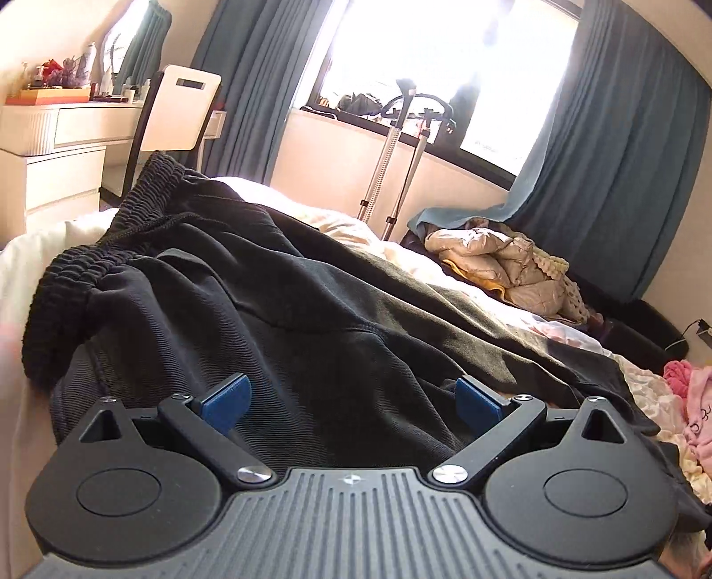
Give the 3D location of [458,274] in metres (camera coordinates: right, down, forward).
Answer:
(0.406, -0.090, 1.228)

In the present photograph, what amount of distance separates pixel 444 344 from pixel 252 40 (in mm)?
1830

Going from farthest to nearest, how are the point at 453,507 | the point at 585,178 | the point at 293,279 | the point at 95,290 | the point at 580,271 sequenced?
the point at 580,271
the point at 585,178
the point at 293,279
the point at 95,290
the point at 453,507

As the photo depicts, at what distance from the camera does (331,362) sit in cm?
23.3

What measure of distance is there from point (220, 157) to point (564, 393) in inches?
72.51

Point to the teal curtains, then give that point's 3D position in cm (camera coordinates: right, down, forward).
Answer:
(614,143), at (141.4, -83.0, 122.4)

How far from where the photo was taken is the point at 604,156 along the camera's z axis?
1277 mm

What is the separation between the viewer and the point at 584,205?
141.6 cm

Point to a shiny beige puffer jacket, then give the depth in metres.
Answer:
(494, 263), 1.196 metres

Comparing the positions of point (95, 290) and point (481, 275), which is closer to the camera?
point (95, 290)

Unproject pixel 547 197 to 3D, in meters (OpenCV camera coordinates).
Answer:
(1.005, -0.511, 1.445)

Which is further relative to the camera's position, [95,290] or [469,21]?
[469,21]

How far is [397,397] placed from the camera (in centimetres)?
23.3

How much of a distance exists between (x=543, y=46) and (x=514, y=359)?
1958mm

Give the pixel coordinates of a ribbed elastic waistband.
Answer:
[63,304]

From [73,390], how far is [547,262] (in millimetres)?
1453

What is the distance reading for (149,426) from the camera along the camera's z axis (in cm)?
7.9

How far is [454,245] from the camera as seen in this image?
1.222 m

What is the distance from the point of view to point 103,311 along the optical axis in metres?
0.148

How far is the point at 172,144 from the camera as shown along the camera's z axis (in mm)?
1060
